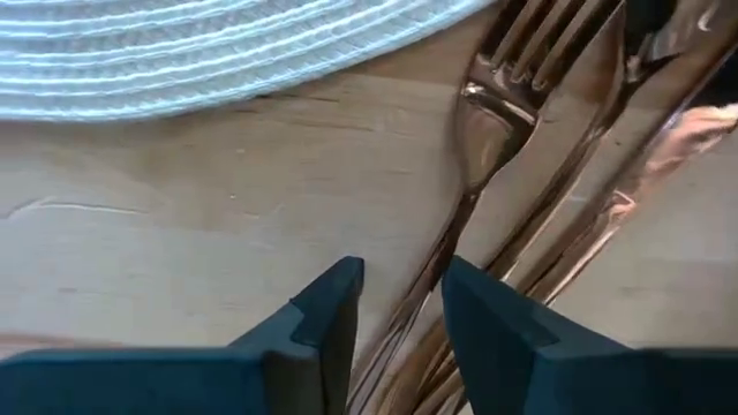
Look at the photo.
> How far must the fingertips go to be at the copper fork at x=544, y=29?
7.0 cm
